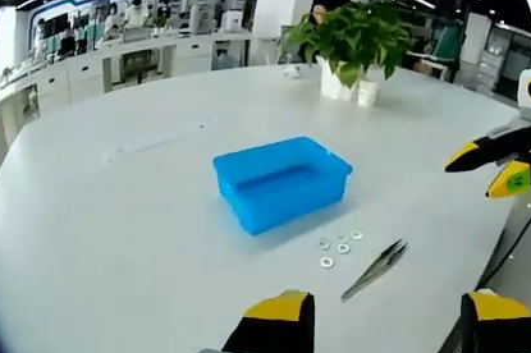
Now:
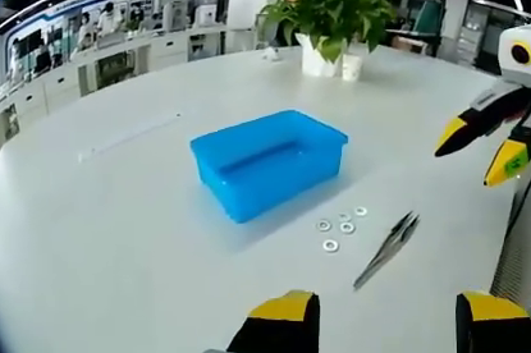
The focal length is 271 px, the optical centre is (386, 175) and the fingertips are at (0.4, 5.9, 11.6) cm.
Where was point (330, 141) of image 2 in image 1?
[336, 170]
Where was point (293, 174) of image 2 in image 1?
[301, 196]
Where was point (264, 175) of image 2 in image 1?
[274, 199]
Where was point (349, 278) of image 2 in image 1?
[339, 291]
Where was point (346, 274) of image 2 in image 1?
[336, 288]
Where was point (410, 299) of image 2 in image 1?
[389, 315]
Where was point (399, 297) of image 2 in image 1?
[380, 312]
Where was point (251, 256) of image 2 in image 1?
[256, 267]
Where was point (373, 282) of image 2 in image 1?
[359, 297]
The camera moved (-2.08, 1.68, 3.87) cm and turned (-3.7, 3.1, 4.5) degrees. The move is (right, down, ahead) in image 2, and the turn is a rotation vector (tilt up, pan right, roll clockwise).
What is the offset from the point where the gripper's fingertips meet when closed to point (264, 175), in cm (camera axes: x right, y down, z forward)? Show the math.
Same point in image 1: (274, 199)
Lens distortion: too large to triangulate
Depth by eye ≈ 24.2 cm
Right of the camera ≈ -11.7 cm
Down from the camera ≈ 0.1 cm
Offset = (right, down, depth) - fingertips = (-11.7, 0.1, 24.2) - (0.4, 5.9, 11.6) = (-12.1, -5.8, 12.6) cm
Would closing now pinch that exact spot? no
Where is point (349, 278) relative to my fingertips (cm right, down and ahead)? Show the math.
Same point in image 1: (339, 291)
Lens distortion: too large to triangulate
Depth by eye ≈ 21.9 cm
Right of the camera ≈ -3.1 cm
Down from the camera ≈ 8.9 cm
Offset = (right, down, depth) - fingertips = (-3.1, 8.9, 21.9) - (0.4, 5.9, 11.6) = (-3.5, 3.0, 10.3) cm
Would closing now pinch that exact spot? no
